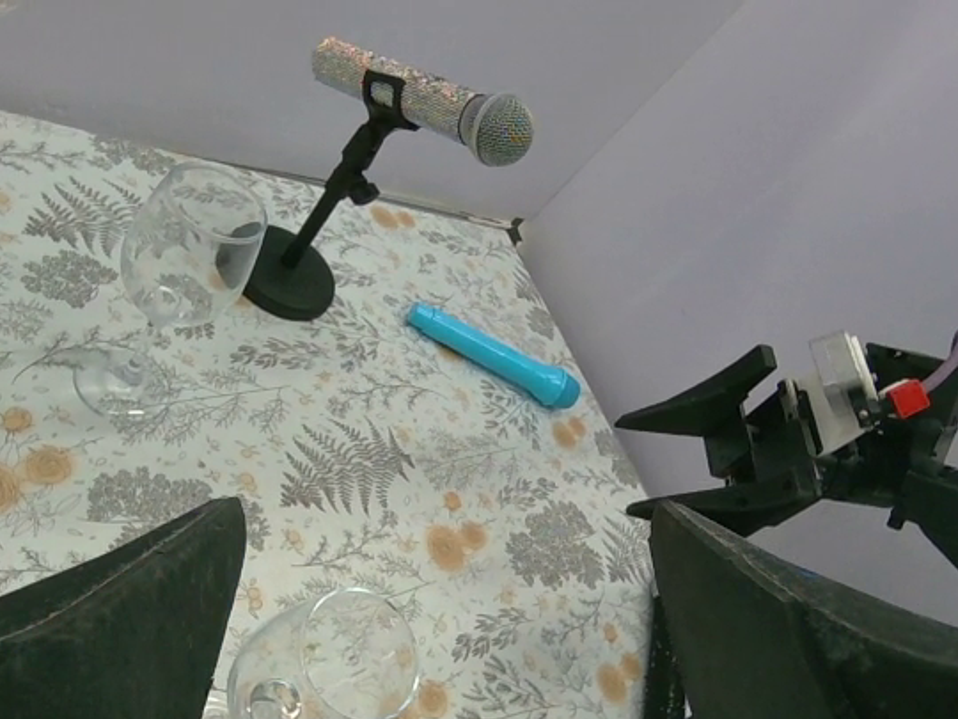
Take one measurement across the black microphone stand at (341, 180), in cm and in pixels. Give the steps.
True size: about 24.3 cm
Edges: (274, 315), (393, 77)
Size in pixels = sqrt((393 - 274)^2 + (315 - 77)^2) = 266 px
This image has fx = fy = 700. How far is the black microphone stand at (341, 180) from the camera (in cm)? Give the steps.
Depth = focal length * true size / size in pixels = 700 * 24.3 / 266 = 63.9 cm
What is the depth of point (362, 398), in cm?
68.9
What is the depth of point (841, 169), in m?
0.770
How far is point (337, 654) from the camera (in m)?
0.523
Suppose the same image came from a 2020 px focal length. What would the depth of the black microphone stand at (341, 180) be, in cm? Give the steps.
Depth = focal length * true size / size in pixels = 2020 * 24.3 / 266 = 184.5 cm
